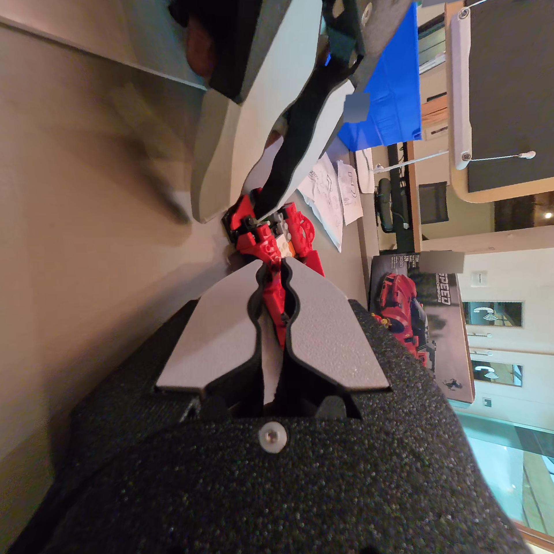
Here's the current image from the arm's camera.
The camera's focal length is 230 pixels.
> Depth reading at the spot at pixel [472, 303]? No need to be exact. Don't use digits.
Thirteen feet
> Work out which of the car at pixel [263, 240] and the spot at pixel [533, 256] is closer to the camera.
The car at pixel [263, 240]
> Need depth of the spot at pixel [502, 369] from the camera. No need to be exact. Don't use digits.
Thirteen feet
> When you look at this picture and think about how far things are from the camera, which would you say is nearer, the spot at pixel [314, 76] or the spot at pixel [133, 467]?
The spot at pixel [133, 467]
